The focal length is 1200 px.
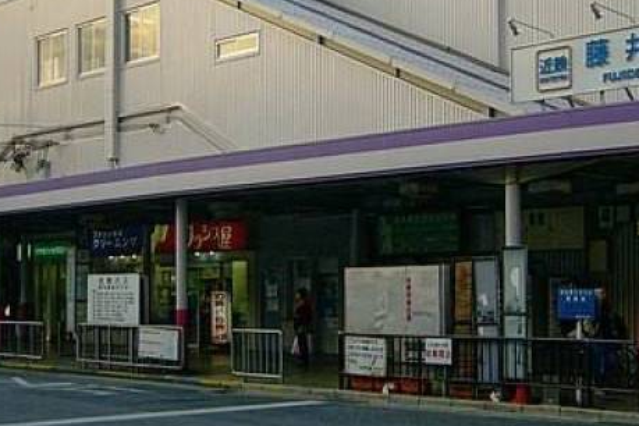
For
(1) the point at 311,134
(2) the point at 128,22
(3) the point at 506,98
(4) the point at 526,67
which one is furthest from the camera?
(2) the point at 128,22

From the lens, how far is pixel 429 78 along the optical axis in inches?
1014

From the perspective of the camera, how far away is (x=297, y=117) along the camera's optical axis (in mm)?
29384

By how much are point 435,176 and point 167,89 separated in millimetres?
13328

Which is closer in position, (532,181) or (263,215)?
(532,181)

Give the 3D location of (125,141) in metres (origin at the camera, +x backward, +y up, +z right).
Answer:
(-34.86, 2.06, -5.53)

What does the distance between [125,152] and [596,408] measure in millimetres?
19963

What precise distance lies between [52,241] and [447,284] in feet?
74.3

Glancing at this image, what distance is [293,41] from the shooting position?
29421mm

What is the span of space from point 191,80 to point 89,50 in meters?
5.56

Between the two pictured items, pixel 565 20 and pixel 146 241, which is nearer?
pixel 565 20

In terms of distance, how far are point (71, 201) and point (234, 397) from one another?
1003 cm

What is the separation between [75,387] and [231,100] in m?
9.69

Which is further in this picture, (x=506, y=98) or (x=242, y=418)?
(x=506, y=98)

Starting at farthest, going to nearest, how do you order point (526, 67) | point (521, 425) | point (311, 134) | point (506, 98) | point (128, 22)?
point (128, 22), point (311, 134), point (506, 98), point (526, 67), point (521, 425)

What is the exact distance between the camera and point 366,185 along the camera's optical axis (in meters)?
24.4

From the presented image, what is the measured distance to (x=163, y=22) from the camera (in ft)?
110

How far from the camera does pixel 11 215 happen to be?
111 feet

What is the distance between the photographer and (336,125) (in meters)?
28.4

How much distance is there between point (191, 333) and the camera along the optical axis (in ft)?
116

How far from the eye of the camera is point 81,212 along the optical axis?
3339cm

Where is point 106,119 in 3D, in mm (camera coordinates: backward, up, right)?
(-35317, 2734, -6160)

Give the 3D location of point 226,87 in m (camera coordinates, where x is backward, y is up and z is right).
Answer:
(-31.37, 3.27, -2.42)
